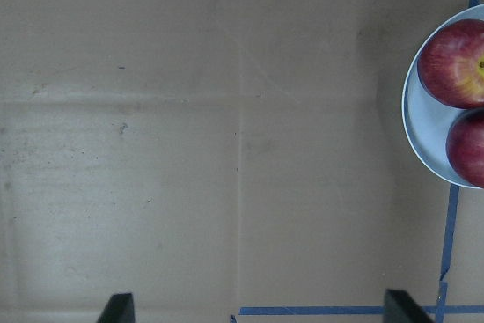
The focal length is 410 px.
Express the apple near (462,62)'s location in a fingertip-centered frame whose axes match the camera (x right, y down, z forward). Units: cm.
(18.7, -13.6, 18.2)
